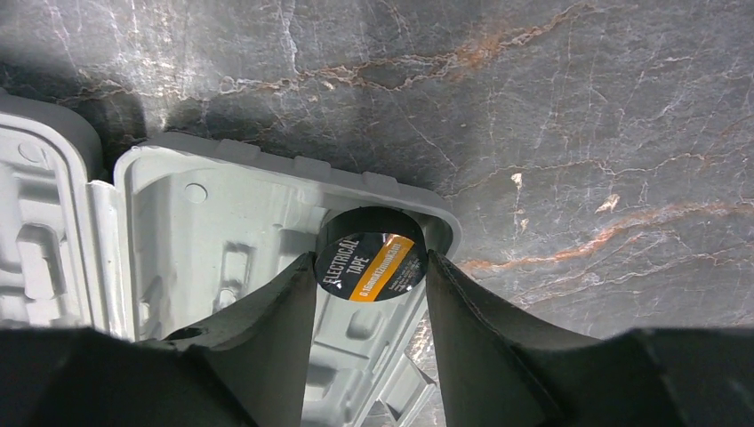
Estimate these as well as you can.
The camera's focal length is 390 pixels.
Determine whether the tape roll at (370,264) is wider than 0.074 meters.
nope
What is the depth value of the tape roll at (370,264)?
0.142 meters
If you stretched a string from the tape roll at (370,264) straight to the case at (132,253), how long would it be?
0.087 meters
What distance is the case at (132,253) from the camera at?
0.139 meters
